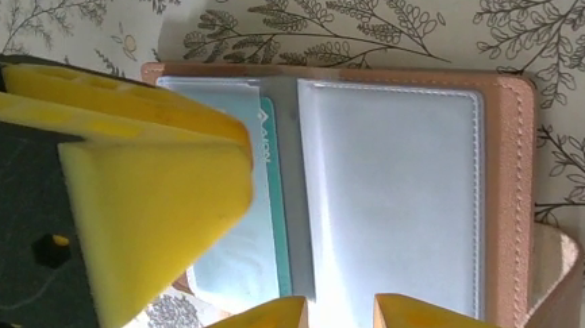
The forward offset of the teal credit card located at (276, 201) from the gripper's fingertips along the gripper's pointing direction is 8.4 centimetres.
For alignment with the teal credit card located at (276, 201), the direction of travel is left.
